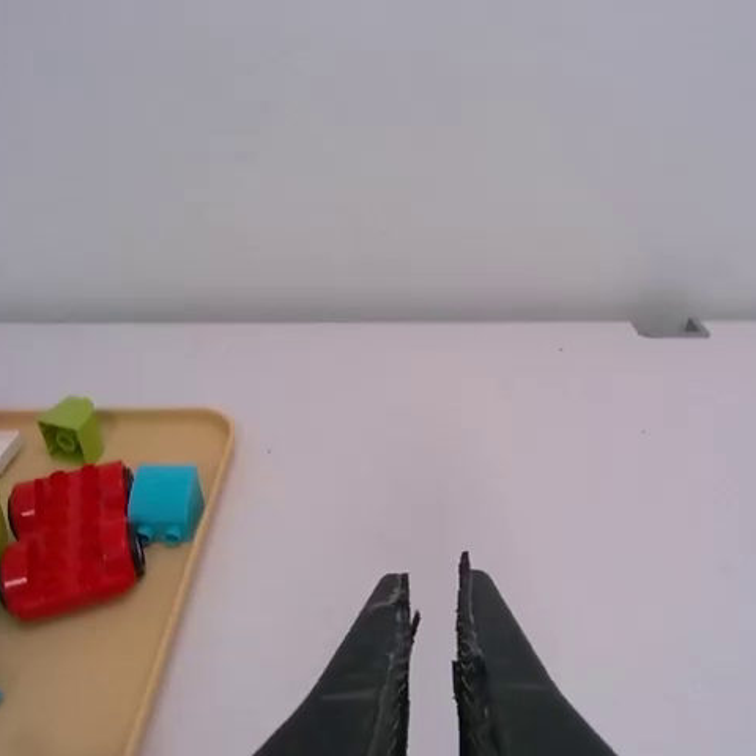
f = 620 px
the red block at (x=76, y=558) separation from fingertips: 0.27 m.
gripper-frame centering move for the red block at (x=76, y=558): Left by 0.17 m / down by 0.13 m.
